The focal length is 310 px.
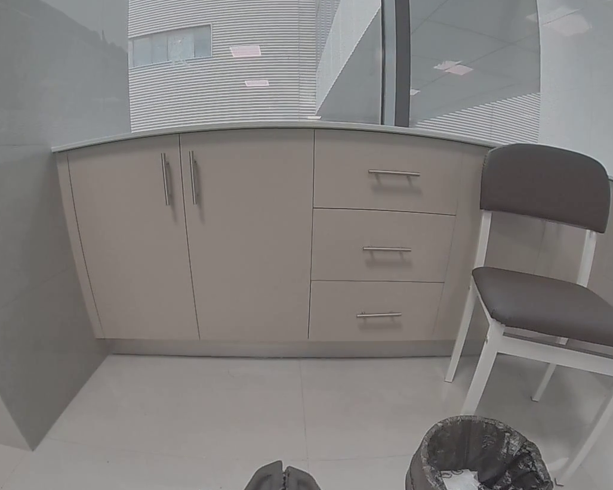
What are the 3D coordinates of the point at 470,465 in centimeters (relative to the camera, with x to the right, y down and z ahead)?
(34.3, 41.9, 47.2)

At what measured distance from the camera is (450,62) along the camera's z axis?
4.188ft

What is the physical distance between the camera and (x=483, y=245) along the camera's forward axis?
85.1cm

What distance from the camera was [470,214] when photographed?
3.063ft

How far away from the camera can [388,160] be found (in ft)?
2.879

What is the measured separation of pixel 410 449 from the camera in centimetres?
68.1

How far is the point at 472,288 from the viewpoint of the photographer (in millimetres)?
876

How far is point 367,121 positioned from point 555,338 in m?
1.173

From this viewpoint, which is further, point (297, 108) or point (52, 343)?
point (297, 108)

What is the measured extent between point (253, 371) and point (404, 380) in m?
0.534

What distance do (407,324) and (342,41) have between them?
1.191 metres

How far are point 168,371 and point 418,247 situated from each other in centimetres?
94.9

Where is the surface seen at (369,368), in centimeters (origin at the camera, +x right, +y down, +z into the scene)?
(23.6, 43.6, 104.3)

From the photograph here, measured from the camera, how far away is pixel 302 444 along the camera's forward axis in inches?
27.33

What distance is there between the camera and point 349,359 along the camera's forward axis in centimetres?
109.9

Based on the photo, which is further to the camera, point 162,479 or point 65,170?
point 65,170

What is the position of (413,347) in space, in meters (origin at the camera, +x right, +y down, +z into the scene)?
(0.419, 0.380, 1.107)

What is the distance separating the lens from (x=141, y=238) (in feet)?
2.866

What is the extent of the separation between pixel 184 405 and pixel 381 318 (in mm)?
704

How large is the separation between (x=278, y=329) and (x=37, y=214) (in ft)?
2.730

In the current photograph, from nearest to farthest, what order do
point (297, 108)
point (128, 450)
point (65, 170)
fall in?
point (128, 450), point (65, 170), point (297, 108)

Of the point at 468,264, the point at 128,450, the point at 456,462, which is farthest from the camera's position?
the point at 468,264

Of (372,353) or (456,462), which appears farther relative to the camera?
(372,353)
